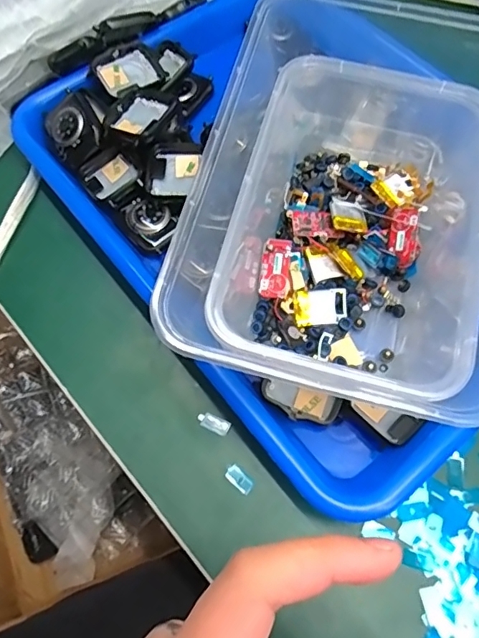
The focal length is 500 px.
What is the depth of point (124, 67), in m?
0.333
